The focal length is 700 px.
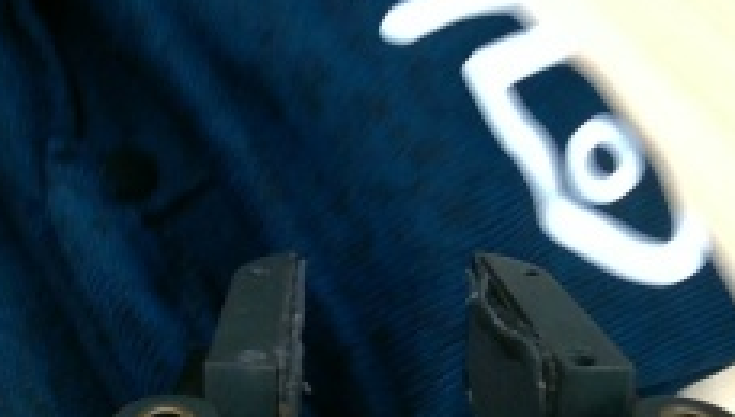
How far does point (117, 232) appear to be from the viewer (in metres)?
0.132

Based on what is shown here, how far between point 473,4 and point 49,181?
4.08 inches

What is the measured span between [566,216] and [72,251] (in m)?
0.103

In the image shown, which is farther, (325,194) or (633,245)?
(633,245)

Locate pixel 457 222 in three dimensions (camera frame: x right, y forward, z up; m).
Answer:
(0.017, 0.138, -0.003)

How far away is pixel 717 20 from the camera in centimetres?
27.7

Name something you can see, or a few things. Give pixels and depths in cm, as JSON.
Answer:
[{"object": "cloth", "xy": [287, 91], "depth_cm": 14.7}]

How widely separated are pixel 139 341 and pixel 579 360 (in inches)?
3.08

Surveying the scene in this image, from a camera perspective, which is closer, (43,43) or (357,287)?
(357,287)

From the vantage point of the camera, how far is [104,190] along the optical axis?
0.462ft

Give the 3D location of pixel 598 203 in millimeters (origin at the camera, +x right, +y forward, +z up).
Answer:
(52, 161, 1)

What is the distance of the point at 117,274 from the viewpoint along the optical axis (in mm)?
125

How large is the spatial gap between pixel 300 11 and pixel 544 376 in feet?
0.364

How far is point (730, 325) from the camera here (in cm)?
17.5

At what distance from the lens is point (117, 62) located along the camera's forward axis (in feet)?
0.505

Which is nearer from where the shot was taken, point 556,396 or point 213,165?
point 556,396

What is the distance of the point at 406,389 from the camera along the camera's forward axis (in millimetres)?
114

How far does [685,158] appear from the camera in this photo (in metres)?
0.236
